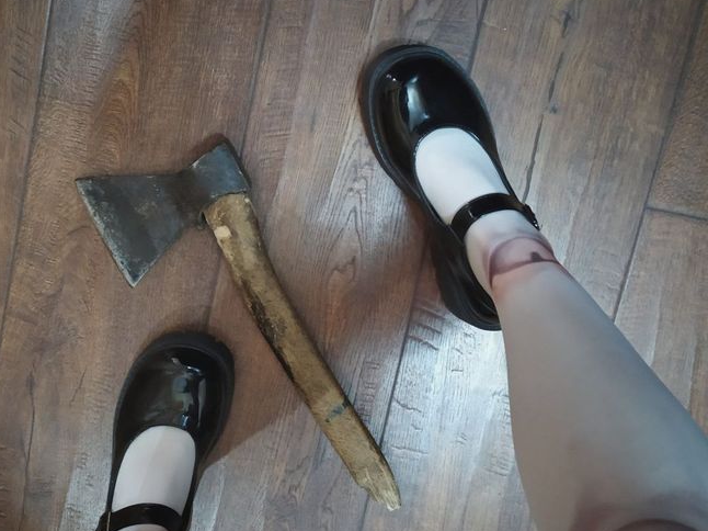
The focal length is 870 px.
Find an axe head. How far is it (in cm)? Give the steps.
Pixel: (157, 206)
Edge pixels: (102, 235), (238, 165)
Size in pixels = sqrt((238 - 102)^2 + (235 - 165)^2) = 153 px
Real size ≈ 13.6 cm
Distance = focal length * real size / size in pixels = 870 * 13.6 / 153 = 77.3 cm
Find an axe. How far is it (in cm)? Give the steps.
Pixel: (243, 250)
Edge pixels: (141, 174), (398, 507)
Size in pixels = sqrt((398 - 141)^2 + (507 - 174)^2) = 421 px
Real size ≈ 37.4 cm
Distance = focal length * real size / size in pixels = 870 * 37.4 / 421 = 77.3 cm
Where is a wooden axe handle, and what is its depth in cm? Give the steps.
Pixel: (296, 345)
Edge pixels: (215, 202), (388, 507)
Size in pixels = sqrt((388 - 215)^2 + (507 - 202)^2) = 351 px
Real size ≈ 31.4 cm
Distance = focal length * real size / size in pixels = 870 * 31.4 / 351 = 77.8 cm
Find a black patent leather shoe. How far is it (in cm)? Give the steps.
Pixel: (396, 140)
Edge pixels: (402, 46), (488, 327)
Size in pixels = sqrt((488 - 402)^2 + (327 - 46)^2) = 294 px
Real size ≈ 26.6 cm
Distance = focal length * real size / size in pixels = 870 * 26.6 / 294 = 78.7 cm
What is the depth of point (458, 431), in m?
0.833
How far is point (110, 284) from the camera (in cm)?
80.6
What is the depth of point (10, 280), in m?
0.799
